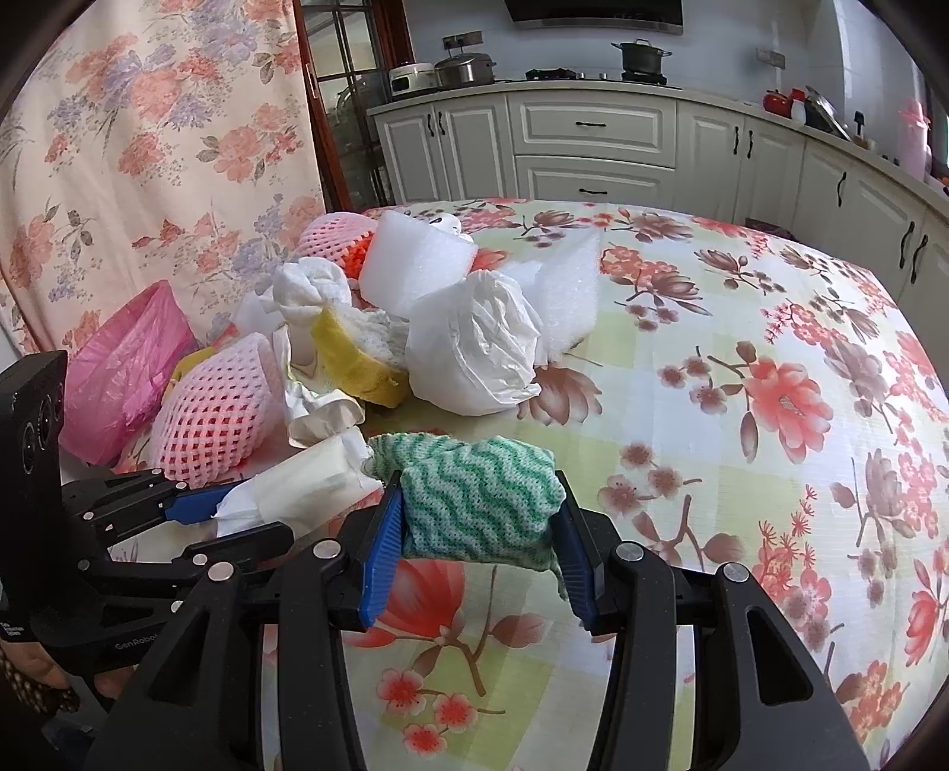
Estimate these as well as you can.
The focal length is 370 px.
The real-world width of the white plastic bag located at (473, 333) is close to 7 centimetres.
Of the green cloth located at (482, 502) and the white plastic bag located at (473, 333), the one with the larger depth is the white plastic bag.
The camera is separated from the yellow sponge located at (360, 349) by 18 centimetres.
